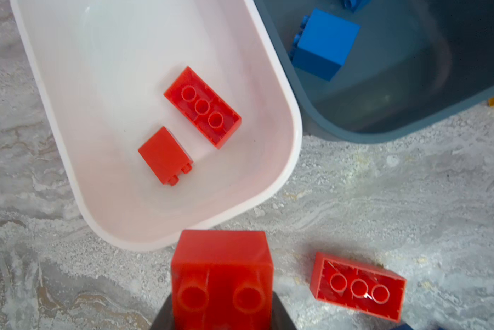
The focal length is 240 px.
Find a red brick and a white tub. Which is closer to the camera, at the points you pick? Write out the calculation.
Red brick: pixel (221, 253), depth ≈ 7.5 cm
White tub: pixel (48, 106), depth ≈ 17.1 cm
Compare the depths: 7.5 < 17.1
Answer: red brick
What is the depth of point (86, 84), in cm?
22.5
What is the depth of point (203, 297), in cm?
7.1
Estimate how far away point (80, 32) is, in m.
0.235
